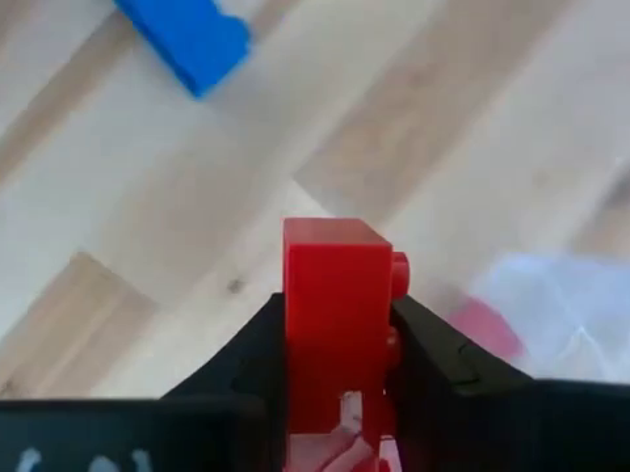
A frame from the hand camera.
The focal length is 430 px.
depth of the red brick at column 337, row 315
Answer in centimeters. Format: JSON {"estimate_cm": 7.8}
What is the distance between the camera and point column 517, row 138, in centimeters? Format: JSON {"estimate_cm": 20.3}
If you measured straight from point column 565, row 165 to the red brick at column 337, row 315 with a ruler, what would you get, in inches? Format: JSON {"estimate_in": 7.4}
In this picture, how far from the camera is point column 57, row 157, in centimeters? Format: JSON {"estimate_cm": 14.1}
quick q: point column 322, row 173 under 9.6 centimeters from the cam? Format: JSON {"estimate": false}
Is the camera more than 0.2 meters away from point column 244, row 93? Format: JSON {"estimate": false}
